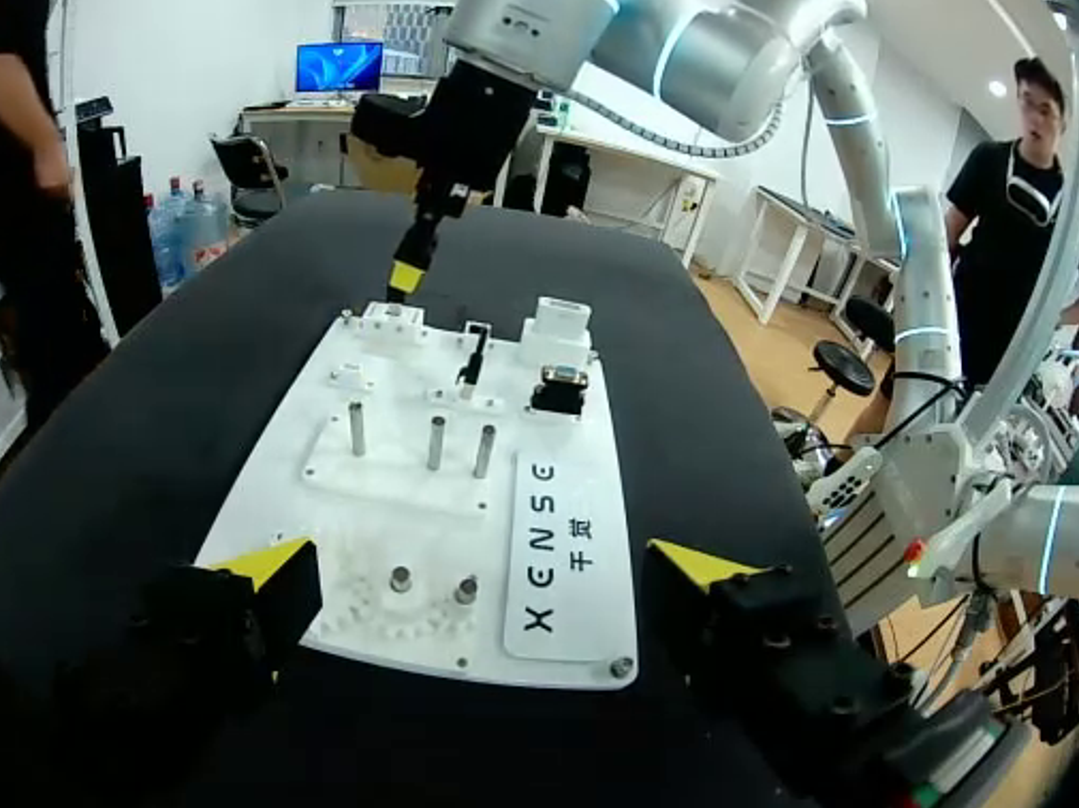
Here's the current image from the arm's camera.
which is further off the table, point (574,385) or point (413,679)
point (574,385)

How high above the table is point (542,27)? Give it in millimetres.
277

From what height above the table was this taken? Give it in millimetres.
233

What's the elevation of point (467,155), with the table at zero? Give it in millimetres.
184

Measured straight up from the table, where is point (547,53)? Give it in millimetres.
260

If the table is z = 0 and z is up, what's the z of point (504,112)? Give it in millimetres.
216

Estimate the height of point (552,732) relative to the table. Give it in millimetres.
0

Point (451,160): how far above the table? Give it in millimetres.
179

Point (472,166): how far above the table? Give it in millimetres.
177

